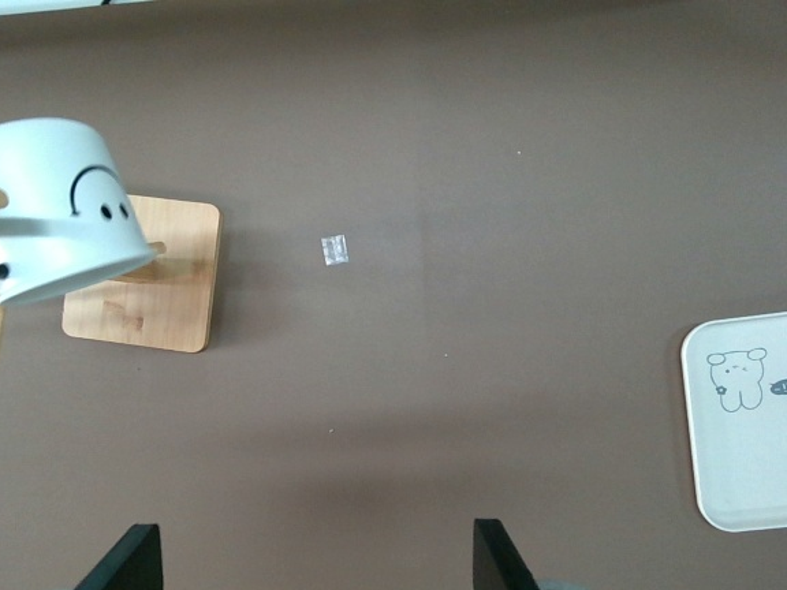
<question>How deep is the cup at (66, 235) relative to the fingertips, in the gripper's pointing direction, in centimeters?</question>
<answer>15 centimeters</answer>
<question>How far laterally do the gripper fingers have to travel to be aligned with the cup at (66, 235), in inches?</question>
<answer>left 6 inches</answer>
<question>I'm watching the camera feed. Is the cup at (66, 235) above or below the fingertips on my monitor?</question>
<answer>above</answer>
